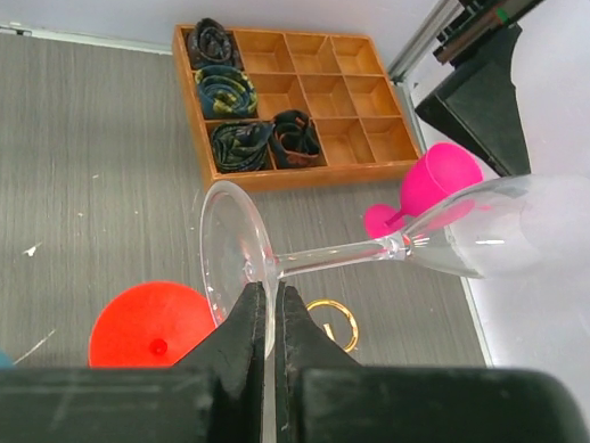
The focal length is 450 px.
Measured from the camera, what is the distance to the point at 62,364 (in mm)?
460

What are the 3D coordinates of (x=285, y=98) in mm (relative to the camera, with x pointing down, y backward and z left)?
(-198, -730, 16)

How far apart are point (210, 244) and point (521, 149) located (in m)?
0.197

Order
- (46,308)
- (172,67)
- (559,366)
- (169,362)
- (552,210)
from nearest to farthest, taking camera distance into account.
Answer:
(552,210)
(169,362)
(46,308)
(559,366)
(172,67)

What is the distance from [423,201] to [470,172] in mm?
76

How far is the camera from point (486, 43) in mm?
285

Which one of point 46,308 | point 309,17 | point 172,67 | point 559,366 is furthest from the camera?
point 309,17

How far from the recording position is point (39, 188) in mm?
531

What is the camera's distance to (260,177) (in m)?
0.600

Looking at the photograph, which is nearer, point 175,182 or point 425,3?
point 175,182

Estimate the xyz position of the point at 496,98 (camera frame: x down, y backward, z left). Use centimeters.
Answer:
(-7.4, -27.7, -12.1)

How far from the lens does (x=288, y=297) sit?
0.127m

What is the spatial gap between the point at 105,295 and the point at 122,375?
1.710ft

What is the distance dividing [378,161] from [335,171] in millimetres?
121

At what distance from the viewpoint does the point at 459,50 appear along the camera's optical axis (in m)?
0.252

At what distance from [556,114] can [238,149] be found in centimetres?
42.0

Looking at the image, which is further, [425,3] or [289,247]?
[425,3]

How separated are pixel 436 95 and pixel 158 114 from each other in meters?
0.467

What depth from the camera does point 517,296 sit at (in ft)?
2.125

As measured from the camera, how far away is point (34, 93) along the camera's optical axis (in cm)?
58.2

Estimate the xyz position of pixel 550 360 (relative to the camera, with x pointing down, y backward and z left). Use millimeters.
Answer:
(185, -597, -341)

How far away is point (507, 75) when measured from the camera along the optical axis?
0.283 metres

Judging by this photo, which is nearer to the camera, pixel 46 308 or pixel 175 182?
pixel 46 308
